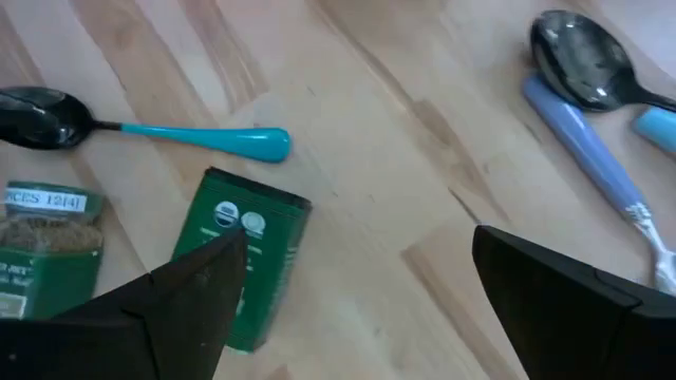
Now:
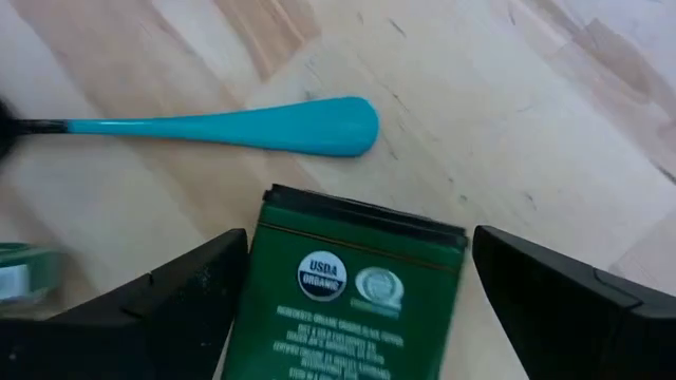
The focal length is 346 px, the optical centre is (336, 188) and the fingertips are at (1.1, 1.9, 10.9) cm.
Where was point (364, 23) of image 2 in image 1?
[294, 87]
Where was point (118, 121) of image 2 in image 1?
[148, 127]
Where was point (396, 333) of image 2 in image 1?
[257, 246]
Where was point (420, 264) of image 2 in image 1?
[277, 213]
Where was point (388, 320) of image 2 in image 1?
[255, 239]
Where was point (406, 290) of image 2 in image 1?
[266, 225]
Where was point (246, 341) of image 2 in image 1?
[182, 244]
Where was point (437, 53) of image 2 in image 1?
[332, 109]
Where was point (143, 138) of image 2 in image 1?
[160, 138]
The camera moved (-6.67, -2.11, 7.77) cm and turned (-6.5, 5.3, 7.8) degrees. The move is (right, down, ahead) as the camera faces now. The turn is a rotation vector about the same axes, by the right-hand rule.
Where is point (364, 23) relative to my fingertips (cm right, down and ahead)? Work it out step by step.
Match in image 1: (294, 87)
Lens distortion: small
Corrected for the turn = (294, 87) rotated by (6.5, -5.3, -7.8) degrees = (242, 50)
Shift in x = 242 - 364 = -122 px
Pixels from centre = 242 - 336 = -94 px
Depth = (focal length × move right - pixels from centre × move ahead) / shift = (346 × (-6.67) - (-94) × 7.77) / (-122) = (-2307.82 - (-730.38)) / (-122) = -1577.44 / (-122) = 12.9 cm
Right of the camera = (x - centre x) × depth / focal length = (364 - 336) × 12.9 / 346 = 1.0 cm
Down from the camera = (y - centre y) × depth / focal length = (23 - 188) × 12.9 / 346 = -6.2 cm
Offset = (right, down, depth) - fingertips = (1.0, -6.2, 12.9) - (1.1, 1.9, 10.9) = (-0.1, -8.1, 2.0) cm
Would the fingertips close on that exact spot? no
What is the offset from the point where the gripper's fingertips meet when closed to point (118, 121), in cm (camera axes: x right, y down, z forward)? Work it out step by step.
Match in image 1: (148, 127)
Lens distortion: small
Corrected for the turn = (148, 127) rotated by (6.5, -5.3, -7.8) degrees = (89, 112)
Shift in x = 89 - 118 = -29 px
Pixels from centre = 89 - 336 = -247 px
Depth = (focal length × move right - pixels from centre × move ahead) / shift = (346 × (-6.67) - (-247) × 7.77) / (-29) = (-2307.82 - (-1919.19)) / (-29) = -388.63 / (-29) = 13.4 cm
Right of the camera = (x - centre x) × depth / focal length = (118 - 336) × 13.4 / 346 = -8.4 cm
Down from the camera = (y - centre y) × depth / focal length = (121 - 188) × 13.4 / 346 = -2.6 cm
Offset = (right, down, depth) - fingertips = (-8.4, -2.6, 13.4) - (1.1, 1.9, 10.9) = (-9.5, -4.5, 2.5) cm
Would the fingertips close on that exact spot? no
